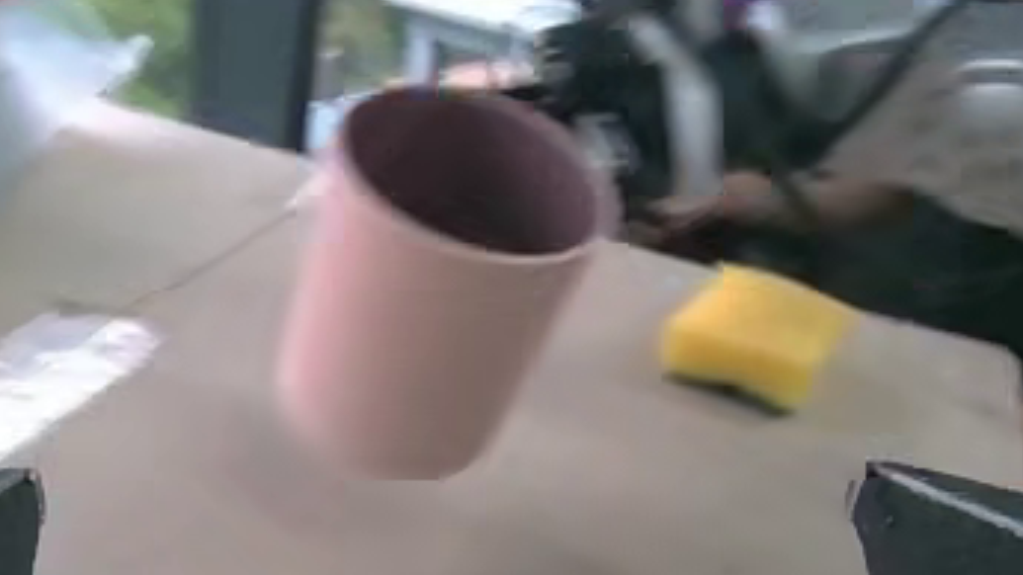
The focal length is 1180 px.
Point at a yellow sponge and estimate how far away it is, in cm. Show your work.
Location: (754, 336)
Edges: (680, 312), (827, 358)
Size in pixels = √((827 - 680)² + (358 - 312)²) = 154 px
Actual size ≈ 6.4 cm
Depth = focal length × actual size / size in pixels = 1180 × 6.4 / 154 = 49.0 cm
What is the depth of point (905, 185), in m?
0.380
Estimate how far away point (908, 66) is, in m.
0.359
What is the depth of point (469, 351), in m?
0.339
